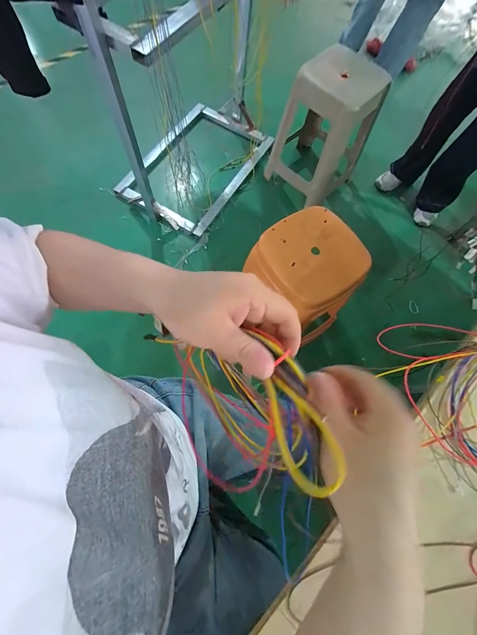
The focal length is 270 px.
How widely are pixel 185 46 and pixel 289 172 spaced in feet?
2.061

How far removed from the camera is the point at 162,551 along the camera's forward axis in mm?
202

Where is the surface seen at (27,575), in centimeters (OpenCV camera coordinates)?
(-11.2, 13.7, 14.2)

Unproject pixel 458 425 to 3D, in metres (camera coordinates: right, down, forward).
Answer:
(0.298, 0.147, 0.363)

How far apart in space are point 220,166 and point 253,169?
0.558ft

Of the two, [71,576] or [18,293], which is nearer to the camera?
[71,576]

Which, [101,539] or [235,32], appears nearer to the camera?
[101,539]

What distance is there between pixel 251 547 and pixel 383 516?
47.8cm

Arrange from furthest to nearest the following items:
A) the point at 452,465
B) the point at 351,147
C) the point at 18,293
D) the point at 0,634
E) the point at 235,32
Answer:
the point at 351,147 > the point at 235,32 > the point at 452,465 > the point at 18,293 > the point at 0,634

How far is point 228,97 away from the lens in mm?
1406

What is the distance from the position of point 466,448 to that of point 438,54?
2.708 metres

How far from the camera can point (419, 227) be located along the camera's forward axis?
50.43 inches

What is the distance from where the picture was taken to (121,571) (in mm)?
175

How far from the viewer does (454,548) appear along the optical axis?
0.329 m

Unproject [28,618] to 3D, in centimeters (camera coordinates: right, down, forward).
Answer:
(-10.7, 15.4, 13.6)

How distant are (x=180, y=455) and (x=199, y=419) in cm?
12.7

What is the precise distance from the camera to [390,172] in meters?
1.364

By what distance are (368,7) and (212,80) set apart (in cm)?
101.9

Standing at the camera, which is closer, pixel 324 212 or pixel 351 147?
pixel 324 212

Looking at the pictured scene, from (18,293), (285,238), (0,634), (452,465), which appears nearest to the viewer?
(0,634)

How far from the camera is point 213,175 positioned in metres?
1.335

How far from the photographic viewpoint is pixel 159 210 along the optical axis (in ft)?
3.779

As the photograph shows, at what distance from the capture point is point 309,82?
3.245 feet
